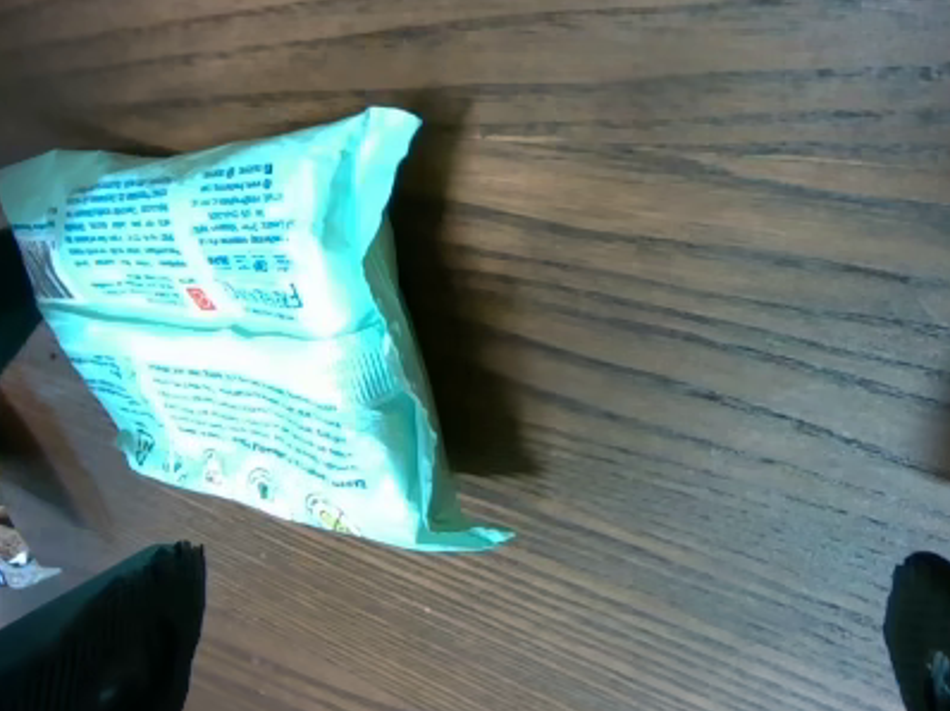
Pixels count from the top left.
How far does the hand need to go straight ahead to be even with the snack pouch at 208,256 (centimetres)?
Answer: Still 4.5 cm.
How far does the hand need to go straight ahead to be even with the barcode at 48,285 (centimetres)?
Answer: Still 8.1 cm.
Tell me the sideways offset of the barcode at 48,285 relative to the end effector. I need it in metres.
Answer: Should be 0.109 m to the left.
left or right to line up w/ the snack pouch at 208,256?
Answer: Should be left.
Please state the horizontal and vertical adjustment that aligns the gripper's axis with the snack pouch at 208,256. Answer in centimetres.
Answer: Move 5.6 cm to the left and 2.6 cm up.
